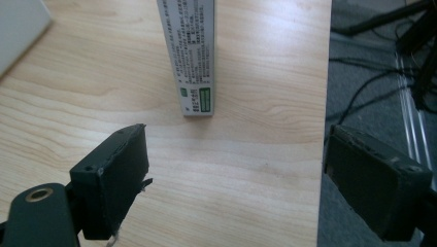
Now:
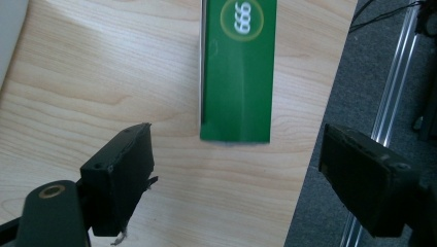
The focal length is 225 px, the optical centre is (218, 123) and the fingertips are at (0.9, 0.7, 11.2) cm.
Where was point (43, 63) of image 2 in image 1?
[44, 63]
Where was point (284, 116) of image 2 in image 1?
[281, 106]
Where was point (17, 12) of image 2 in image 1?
[30, 26]
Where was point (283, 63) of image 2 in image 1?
[271, 61]
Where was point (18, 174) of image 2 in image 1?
out of view
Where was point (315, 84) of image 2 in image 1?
[309, 78]
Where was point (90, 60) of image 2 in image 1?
[86, 61]
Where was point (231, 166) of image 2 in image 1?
[224, 158]
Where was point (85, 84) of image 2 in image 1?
[76, 79]
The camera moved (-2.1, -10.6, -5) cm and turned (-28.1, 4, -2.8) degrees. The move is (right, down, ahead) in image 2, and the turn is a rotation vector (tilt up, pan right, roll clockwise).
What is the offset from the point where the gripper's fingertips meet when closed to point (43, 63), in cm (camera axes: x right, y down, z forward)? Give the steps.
Same point in image 1: (44, 63)
Lens distortion: small
Corrected for the turn = (44, 63) rotated by (28.1, -4, 2.8) degrees = (-44, -114)
Shift in y = -114 - 63 = -177 px
Pixels from centre = -114 - 123 = -237 px
Depth = (focal length * move down - pixels from centre * move ahead) / shift = (225 * (-10.6) - (-237) * (-5)) / (-177) = (-2385 - 1185) / (-177) = -3570 / (-177) = 20.2 cm
Right of the camera ~ -15.9 cm
Down from the camera ~ -5.4 cm
Offset = (right, down, depth) - fingertips = (-15.9, -5.4, 20.2) - (0.9, 0.7, 11.2) = (-16.8, -6.1, 9.0) cm
Would closing now pinch that exact spot? no
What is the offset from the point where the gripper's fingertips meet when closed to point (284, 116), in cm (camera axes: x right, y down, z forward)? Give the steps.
Same point in image 1: (281, 106)
Lens distortion: small
Corrected for the turn = (281, 106) rotated by (28.1, -4, 2.8) degrees = (277, -15)
Shift in y = -15 - 116 = -131 px
Pixels from centre = -15 - 123 = -138 px
Depth = (focal length * move down - pixels from centre * move ahead) / shift = (225 * (-10.6) - (-138) * (-5)) / (-131) = (-2385 - 690) / (-131) = -3075 / (-131) = 23.5 cm
Right of the camera = (x - centre x) * depth / focal length = (284 - 218) * 23.5 / 225 = 6.9 cm
Down from the camera = (y - centre y) * depth / focal length = (116 - 123) * 23.5 / 225 = -0.7 cm
Offset = (right, down, depth) - fingertips = (6.9, -0.7, 23.5) - (0.9, 0.7, 11.2) = (6.0, -1.4, 12.3) cm
Would closing now pinch that exact spot? no
